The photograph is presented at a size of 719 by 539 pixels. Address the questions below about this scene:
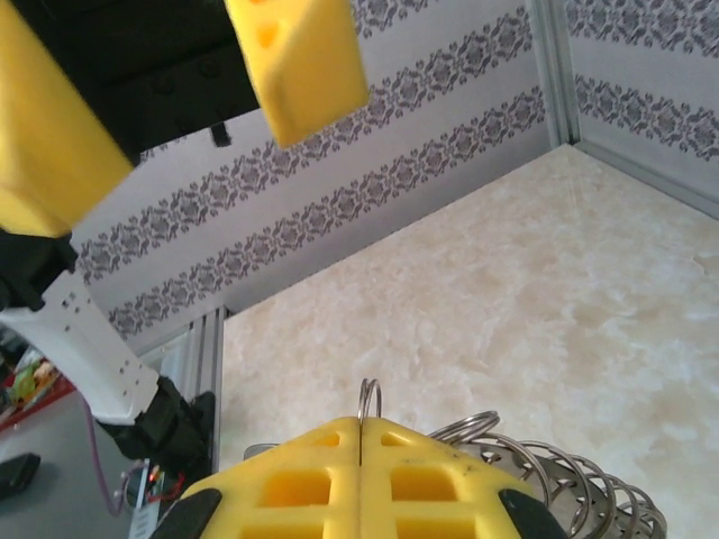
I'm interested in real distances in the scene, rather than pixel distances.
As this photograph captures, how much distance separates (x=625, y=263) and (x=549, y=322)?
0.413 feet

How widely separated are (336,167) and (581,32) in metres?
0.435

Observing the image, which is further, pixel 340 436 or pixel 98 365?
pixel 98 365

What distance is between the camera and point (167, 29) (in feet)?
0.445

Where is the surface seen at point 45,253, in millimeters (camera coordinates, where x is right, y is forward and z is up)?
(-268, 373, 18)

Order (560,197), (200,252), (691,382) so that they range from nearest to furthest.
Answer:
(691,382), (560,197), (200,252)

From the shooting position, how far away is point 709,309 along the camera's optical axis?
46.0 cm

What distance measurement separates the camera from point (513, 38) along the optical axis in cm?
71.6

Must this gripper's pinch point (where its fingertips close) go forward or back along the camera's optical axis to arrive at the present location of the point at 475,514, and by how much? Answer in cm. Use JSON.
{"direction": "back", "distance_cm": 3.6}

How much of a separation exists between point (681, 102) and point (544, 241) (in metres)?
0.238

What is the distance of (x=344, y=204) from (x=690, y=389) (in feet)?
1.885

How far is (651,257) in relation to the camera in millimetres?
536

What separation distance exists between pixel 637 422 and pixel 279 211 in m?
0.607

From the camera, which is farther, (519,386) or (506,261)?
(506,261)

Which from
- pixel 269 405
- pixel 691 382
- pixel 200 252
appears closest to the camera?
pixel 691 382

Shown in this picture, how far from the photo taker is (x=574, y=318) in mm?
520

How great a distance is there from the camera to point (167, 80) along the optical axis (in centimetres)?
14.3

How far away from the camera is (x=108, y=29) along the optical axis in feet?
0.428

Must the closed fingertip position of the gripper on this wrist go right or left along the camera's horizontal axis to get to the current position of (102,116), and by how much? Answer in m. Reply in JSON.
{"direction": "left", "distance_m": 0.078}

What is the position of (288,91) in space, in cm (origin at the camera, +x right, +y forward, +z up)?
(-1.3, 8.3, 3.4)

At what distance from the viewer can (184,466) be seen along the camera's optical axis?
575 mm

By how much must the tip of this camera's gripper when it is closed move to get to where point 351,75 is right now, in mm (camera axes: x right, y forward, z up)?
(-3, 4, 79)

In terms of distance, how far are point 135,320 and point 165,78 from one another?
0.802 meters

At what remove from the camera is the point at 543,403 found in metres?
0.461

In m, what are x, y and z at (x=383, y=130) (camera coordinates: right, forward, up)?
(0.041, 0.753, 0.245)

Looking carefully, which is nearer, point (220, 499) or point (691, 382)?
point (220, 499)

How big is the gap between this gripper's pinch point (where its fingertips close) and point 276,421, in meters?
0.540
